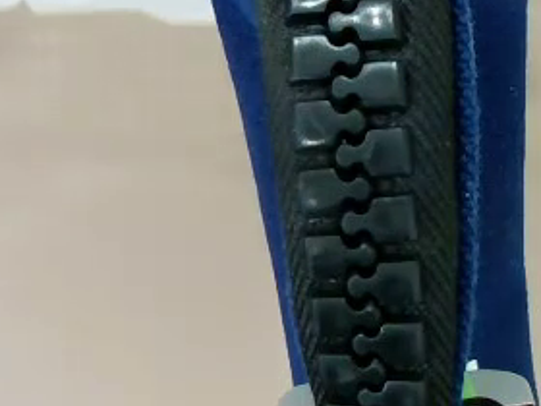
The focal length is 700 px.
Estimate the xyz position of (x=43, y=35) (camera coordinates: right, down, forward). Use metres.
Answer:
(-0.132, -0.093, 0.382)

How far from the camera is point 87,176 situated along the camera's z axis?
404 mm

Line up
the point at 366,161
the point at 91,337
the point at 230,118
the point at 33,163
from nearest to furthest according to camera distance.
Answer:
1. the point at 366,161
2. the point at 230,118
3. the point at 33,163
4. the point at 91,337

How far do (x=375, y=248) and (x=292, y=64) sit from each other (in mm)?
21

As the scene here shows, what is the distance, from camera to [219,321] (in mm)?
419

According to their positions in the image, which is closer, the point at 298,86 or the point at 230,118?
the point at 298,86

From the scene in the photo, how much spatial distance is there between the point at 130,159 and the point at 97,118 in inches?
1.18

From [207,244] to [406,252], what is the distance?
0.335 m

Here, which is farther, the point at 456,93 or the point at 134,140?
the point at 134,140

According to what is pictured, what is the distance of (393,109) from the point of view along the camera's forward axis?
0.069 metres

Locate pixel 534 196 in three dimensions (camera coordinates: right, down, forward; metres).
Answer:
(0.142, -0.002, 0.361)

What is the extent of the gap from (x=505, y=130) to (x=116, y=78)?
280 mm

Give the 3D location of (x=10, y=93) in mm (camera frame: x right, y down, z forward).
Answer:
(-156, -62, 397)

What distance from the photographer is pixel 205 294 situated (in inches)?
16.30

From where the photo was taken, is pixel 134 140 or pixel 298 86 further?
pixel 134 140

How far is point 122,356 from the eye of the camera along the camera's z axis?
0.440 m

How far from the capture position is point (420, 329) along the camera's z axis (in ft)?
0.247

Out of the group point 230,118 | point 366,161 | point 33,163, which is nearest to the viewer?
point 366,161

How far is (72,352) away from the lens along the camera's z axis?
447mm

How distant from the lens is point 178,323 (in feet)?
1.392

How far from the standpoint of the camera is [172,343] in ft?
1.409

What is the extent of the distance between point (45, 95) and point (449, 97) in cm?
35.9

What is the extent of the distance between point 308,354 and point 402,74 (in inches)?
1.36
